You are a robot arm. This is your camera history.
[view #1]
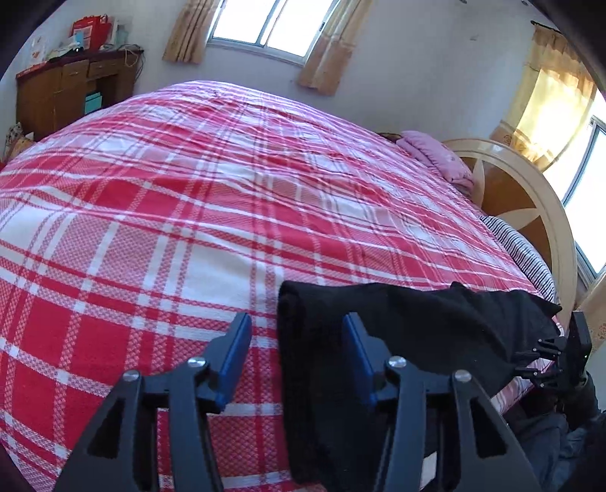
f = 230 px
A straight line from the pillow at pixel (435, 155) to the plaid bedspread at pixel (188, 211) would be 154.9 centimetres long.
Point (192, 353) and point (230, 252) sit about 7.9 centimetres from each other.
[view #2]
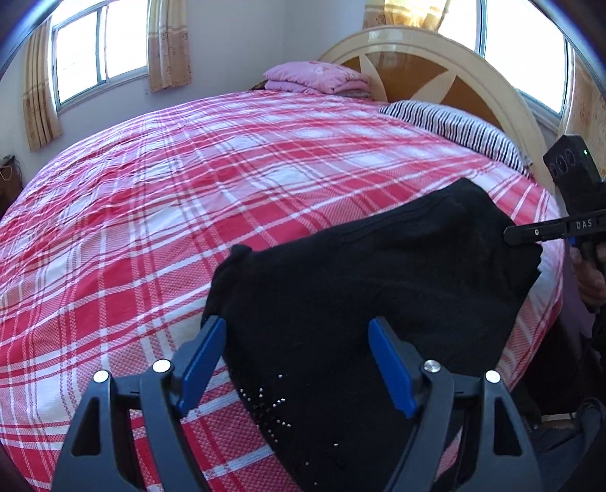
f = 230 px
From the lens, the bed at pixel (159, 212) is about 24.1 centimetres away.
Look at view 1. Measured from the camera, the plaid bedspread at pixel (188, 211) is 17.3 centimetres away.
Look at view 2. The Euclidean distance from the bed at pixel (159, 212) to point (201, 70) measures 212.3 centimetres.
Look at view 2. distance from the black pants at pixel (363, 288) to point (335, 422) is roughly 7.9 centimetres
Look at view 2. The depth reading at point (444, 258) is 15.3 centimetres.
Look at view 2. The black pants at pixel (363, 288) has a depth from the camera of 13.4 centimetres.
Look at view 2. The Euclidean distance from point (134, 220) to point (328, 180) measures 25.6 centimetres.
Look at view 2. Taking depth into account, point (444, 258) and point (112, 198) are 41.9 centimetres apart.
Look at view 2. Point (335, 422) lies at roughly 9.6 centimetres from the camera.
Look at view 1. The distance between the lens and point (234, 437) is 8.5 centimetres.
